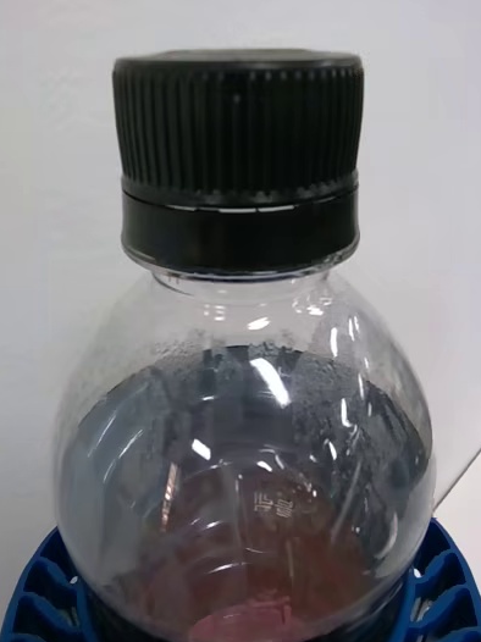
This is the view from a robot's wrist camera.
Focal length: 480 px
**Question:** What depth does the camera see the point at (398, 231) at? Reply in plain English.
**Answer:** It's roughly 26.0 centimeters from the lens.

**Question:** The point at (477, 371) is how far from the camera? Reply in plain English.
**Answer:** The point at (477, 371) sits about 44.5 centimeters away.

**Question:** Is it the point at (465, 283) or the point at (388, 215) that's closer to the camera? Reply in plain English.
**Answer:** The closer one is the point at (388, 215).

